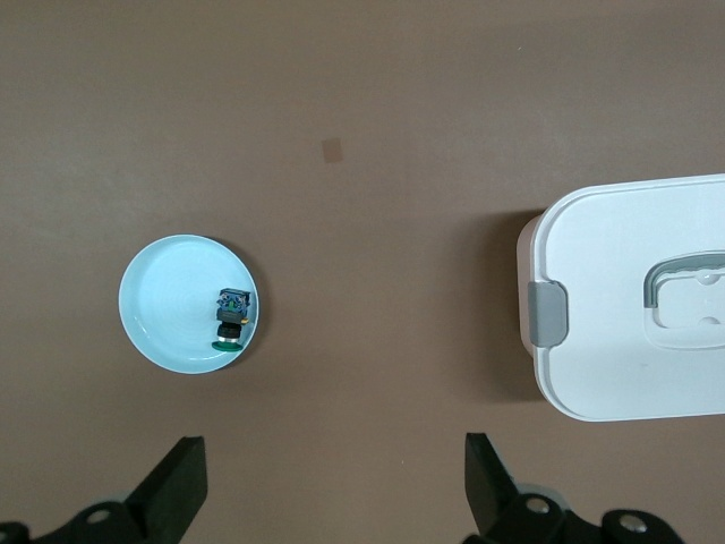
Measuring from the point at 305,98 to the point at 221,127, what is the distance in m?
0.12

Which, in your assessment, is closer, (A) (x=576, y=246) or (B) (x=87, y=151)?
(A) (x=576, y=246)

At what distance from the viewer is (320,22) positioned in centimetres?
54.5

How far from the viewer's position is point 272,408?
0.61 metres

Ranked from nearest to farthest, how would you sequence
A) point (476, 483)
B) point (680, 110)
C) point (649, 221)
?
point (476, 483)
point (649, 221)
point (680, 110)

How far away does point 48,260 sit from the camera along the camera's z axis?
59.0 centimetres

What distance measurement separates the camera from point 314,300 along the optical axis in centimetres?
58.8

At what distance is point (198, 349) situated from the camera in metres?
0.60

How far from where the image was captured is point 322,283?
0.58 metres

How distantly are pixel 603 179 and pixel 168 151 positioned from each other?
1.848ft

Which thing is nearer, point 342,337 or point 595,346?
point 595,346

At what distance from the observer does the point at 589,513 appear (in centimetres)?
61.4

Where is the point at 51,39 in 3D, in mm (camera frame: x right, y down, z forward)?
(-400, -303, 555)

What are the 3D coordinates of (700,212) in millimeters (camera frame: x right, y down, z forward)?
(317, -61, 412)

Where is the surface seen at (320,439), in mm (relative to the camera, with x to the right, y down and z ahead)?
(-64, 226, 611)

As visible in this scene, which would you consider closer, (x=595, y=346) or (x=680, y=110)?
(x=595, y=346)

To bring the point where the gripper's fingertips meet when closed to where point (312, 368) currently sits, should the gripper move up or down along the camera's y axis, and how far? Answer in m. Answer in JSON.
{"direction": "down", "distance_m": 0.063}

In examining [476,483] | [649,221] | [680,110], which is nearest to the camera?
[476,483]

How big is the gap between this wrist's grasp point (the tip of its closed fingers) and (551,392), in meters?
0.34

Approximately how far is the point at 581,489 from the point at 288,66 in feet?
2.28

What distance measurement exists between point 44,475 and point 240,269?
423 millimetres

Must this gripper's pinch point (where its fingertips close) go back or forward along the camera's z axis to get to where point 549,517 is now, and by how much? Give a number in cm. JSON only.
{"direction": "back", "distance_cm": 6.5}

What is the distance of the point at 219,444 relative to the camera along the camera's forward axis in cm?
61.6

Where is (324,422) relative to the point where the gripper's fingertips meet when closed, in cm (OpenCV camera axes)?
(-4.7, 13.9, 44.4)

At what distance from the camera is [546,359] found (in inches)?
17.10

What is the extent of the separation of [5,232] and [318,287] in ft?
1.41

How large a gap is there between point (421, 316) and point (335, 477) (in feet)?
0.85
